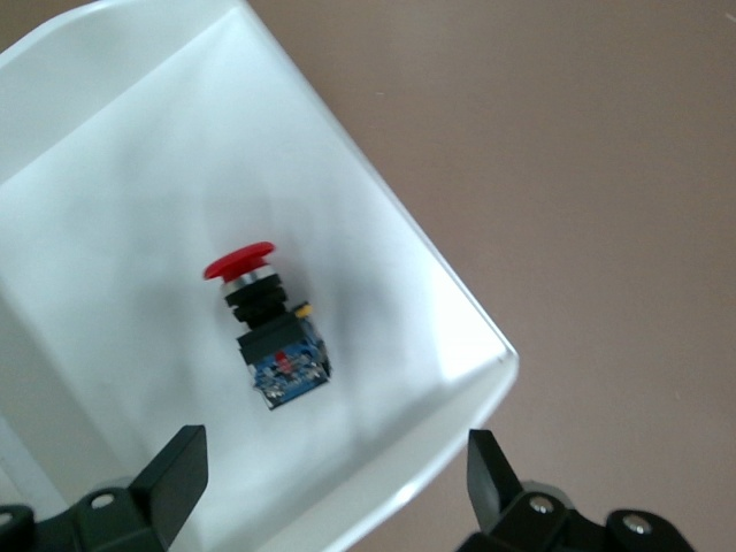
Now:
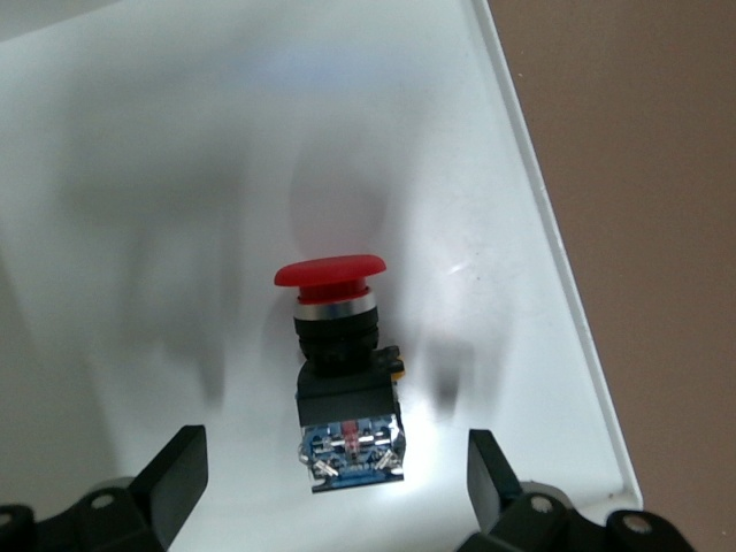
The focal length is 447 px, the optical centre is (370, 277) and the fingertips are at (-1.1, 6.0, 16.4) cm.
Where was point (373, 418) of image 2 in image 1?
[293, 344]
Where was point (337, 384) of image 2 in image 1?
[262, 329]
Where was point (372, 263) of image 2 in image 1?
[264, 247]
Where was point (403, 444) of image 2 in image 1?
[320, 357]
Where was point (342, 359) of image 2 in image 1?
[259, 312]
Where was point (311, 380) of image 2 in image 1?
[245, 333]
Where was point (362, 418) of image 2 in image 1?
[286, 346]
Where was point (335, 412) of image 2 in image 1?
[266, 348]
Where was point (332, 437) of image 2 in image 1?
[270, 367]
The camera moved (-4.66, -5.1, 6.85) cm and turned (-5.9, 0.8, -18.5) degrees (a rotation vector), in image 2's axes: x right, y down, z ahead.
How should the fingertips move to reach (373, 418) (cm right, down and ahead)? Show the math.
In image 1: (293, 344)
Lens distortion: small
With the camera's turn undone = (293, 344) rotated by (5.9, -0.8, 18.5) degrees = (277, 270)
Parallax in y = 270 − 418 = -148 px
Pixels from centre = 270 − 277 = -7 px
Depth = (focal length × move down − pixels from centre × move ahead) / parallax = (447 × (-5.1) − (-7) × 6.85) / (-148) = (-2279.7 − (-47.95)) / (-148) = -2231.75 / (-148) = 15.1 cm
Right of the camera = (x − centre x) × depth / focal length = (373 − 370) × 15.1 / 447 = 0.1 cm
Down from the camera = (y − centre y) × depth / focal length = (418 − 277) × 15.1 / 447 = 4.8 cm
From the fingertips = (right, down, depth) − fingertips = (0.1, 4.8, 15.1) − (-1.1, 6.0, 16.4) = (1.2, -1.2, -1.3) cm
Is that point where the fingertips would close? maybe
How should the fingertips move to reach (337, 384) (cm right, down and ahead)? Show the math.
In image 1: (262, 329)
Lens distortion: small
With the camera's turn undone = (262, 329) rotated by (5.9, -0.8, 18.5) degrees = (252, 246)
Parallax in y = 246 − 384 = -138 px
Pixels from centre = 246 − 277 = -31 px
Depth = (focal length × move down − pixels from centre × move ahead) / parallax = (447 × (-5.1) − (-31) × 6.85) / (-138) = (-2279.7 − (-212.35)) / (-138) = -2067.35 / (-138) = 15.0 cm
Right of the camera = (x − centre x) × depth / focal length = (337 − 370) × 15.0 / 447 = -1.1 cm
Down from the camera = (y − centre y) × depth / focal length = (384 − 277) × 15.0 / 447 = 3.6 cm
From the fingertips = (right, down, depth) − fingertips = (-1.1, 3.6, 15.0) − (-1.1, 6.0, 16.4) = (0.0, -2.4, -1.4) cm
Is that point where the fingertips would close? no
